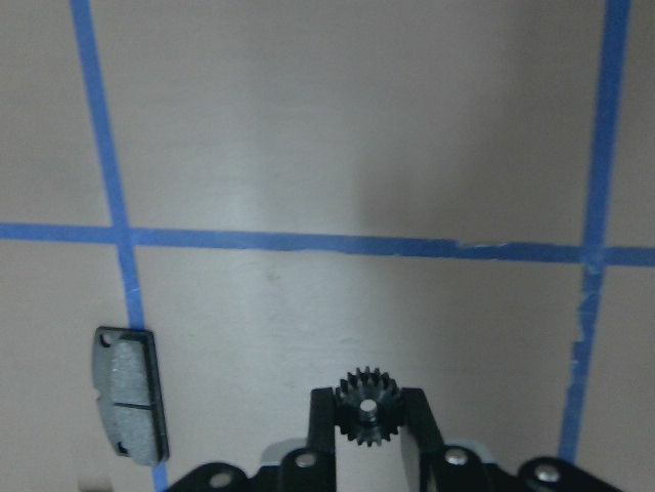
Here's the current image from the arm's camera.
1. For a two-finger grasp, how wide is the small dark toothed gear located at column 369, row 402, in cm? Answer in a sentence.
From the image, the width of the small dark toothed gear located at column 369, row 402 is estimated at 2.0 cm.
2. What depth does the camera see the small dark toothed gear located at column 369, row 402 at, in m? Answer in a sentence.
The range from the camera to the small dark toothed gear located at column 369, row 402 is 0.149 m.
